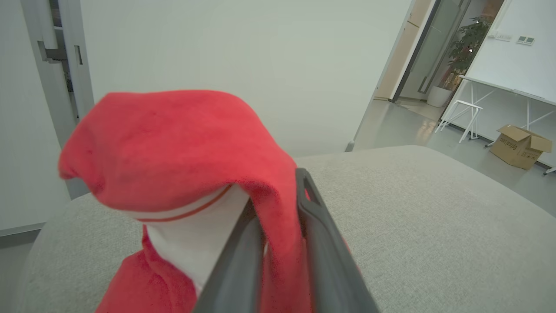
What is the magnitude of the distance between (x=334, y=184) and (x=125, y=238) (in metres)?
0.334

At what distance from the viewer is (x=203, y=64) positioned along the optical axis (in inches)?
20.60

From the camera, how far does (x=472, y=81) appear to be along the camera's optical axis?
8.913ft

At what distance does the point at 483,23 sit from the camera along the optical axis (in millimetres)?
3339

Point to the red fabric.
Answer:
(174, 143)

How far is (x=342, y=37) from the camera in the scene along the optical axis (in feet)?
2.270

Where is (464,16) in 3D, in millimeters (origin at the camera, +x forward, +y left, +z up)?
(3491, -3232, 2399)

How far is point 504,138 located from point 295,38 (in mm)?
2968

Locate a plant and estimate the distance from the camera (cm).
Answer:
[471, 38], 348.7 cm

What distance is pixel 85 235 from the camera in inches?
9.27

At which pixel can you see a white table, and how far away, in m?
[500,87], 2.426 m

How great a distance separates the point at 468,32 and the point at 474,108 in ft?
6.162

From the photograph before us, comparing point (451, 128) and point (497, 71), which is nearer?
point (497, 71)

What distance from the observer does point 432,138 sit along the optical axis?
2.472 metres

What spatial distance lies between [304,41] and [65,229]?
2.187 ft

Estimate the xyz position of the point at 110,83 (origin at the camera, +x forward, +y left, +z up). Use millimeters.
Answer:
(449, 360, 156)

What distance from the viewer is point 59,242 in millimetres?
230

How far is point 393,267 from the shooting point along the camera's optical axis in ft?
0.894

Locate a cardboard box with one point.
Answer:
[518, 146]

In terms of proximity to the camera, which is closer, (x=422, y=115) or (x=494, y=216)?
(x=494, y=216)

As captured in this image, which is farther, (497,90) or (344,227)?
(497,90)
